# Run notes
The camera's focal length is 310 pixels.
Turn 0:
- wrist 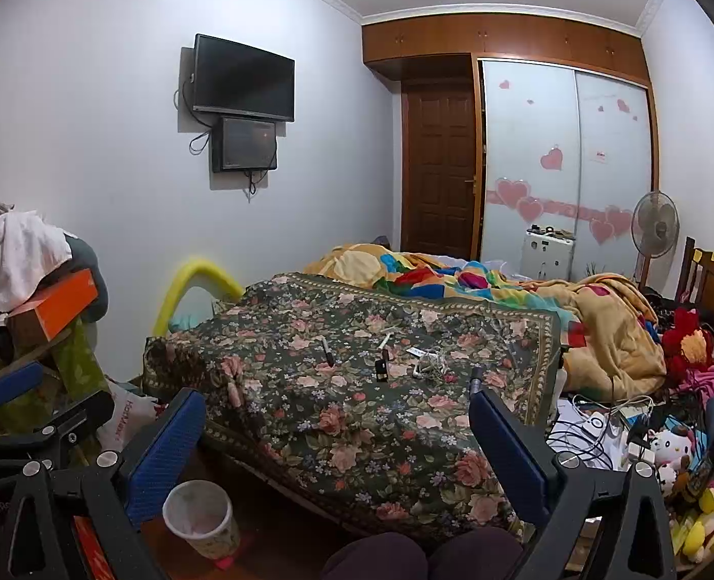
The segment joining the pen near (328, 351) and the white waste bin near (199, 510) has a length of 59.3 cm.
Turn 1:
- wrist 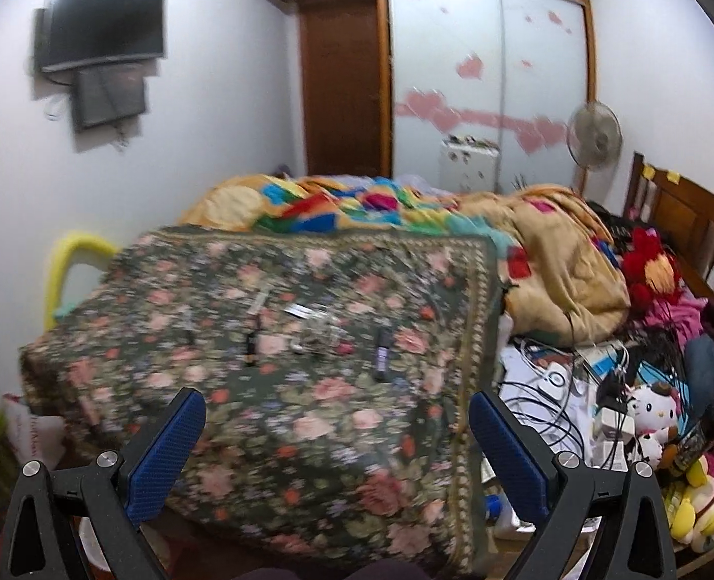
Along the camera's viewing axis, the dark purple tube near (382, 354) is 47.2 cm out.
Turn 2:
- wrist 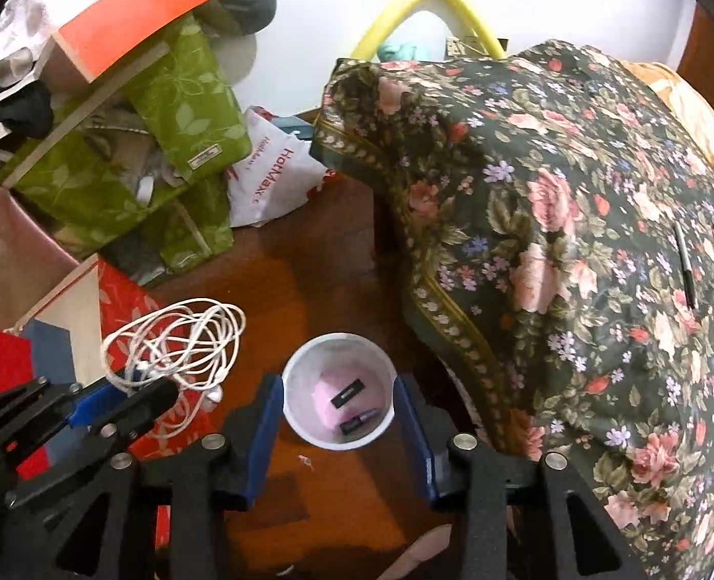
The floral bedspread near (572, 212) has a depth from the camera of 21.6 cm.
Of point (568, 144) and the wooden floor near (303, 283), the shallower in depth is point (568, 144).
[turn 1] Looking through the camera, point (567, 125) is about 162.3 cm away.
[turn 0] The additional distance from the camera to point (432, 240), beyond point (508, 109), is 128.4 cm.
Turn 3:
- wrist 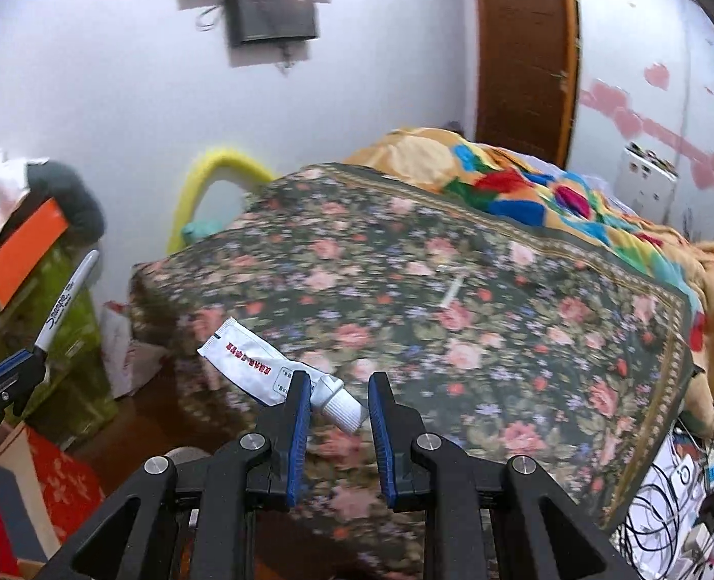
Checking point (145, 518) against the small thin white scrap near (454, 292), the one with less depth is point (145, 518).
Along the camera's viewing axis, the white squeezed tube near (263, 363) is 12.9 cm out.
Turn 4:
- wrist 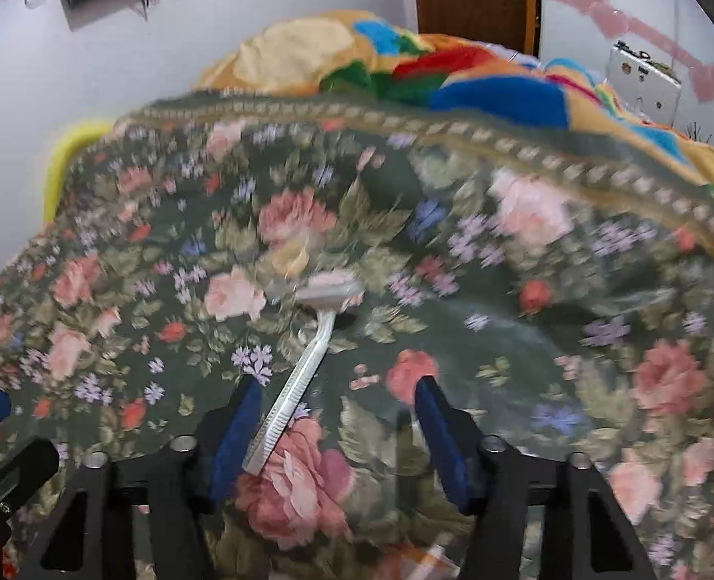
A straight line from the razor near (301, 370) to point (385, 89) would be 32.4 cm long.
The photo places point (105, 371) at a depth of 16.7 cm.
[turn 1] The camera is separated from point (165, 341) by 49.3 cm.
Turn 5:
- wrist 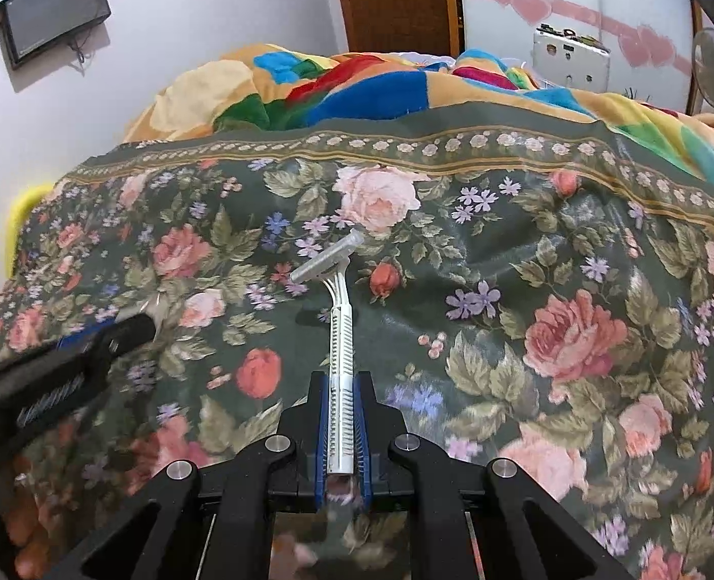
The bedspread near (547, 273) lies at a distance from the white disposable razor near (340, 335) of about 11.0 cm.
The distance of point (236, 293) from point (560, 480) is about 20.5 cm.
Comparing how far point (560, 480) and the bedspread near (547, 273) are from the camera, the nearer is point (560, 480).
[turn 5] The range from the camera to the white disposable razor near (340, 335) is 14.1 cm.
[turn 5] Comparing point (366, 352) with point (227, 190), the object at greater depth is point (227, 190).
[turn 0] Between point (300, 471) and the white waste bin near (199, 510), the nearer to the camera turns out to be point (300, 471).
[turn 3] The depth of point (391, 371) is 38.5 cm.
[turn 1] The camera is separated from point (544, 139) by 172.9 cm.
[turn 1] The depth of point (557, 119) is 162.2 cm.
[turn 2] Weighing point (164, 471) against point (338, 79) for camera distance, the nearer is point (164, 471).
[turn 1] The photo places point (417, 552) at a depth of 27.4 cm.
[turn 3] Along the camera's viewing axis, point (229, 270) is 52.3 cm out.
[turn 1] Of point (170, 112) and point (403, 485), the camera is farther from point (170, 112).
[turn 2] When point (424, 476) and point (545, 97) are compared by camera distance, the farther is point (545, 97).
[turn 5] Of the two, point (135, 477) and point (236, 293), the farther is point (236, 293).
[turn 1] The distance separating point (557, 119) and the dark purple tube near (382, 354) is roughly 221.3 cm.
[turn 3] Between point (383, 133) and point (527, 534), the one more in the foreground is point (527, 534).
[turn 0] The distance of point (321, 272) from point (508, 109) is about 197.7 cm.
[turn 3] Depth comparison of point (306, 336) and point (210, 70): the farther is point (210, 70).
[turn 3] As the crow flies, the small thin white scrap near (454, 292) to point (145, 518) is 48.8 cm.
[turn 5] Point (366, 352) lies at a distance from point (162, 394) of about 11.7 cm.
